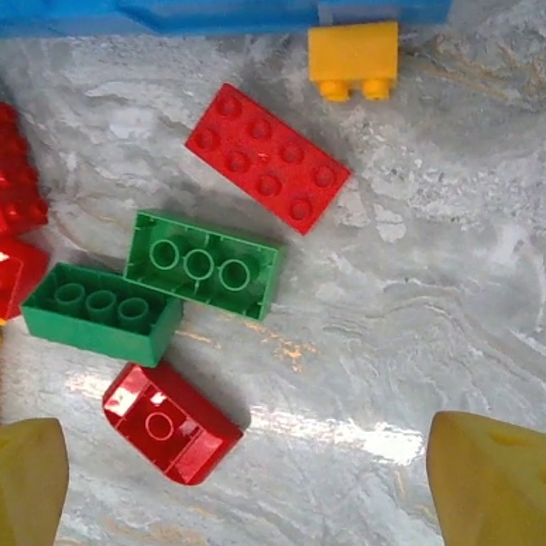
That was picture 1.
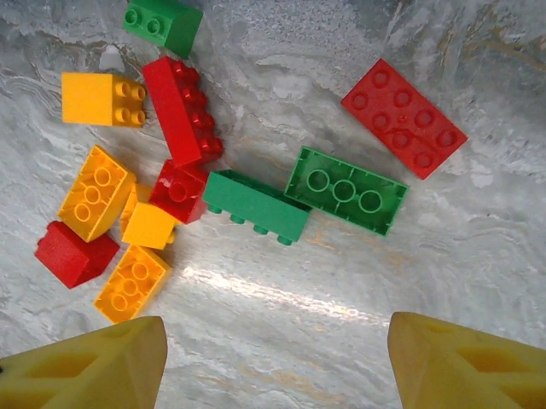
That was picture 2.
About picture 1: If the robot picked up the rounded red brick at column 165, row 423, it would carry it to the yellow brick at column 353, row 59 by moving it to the right in the frame.
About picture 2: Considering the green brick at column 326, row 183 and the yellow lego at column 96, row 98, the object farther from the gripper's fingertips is the yellow lego.
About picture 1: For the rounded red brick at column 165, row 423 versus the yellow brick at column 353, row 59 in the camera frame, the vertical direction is down.
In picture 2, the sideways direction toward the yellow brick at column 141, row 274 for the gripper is left.
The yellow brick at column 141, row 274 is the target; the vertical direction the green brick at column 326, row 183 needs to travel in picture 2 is down.
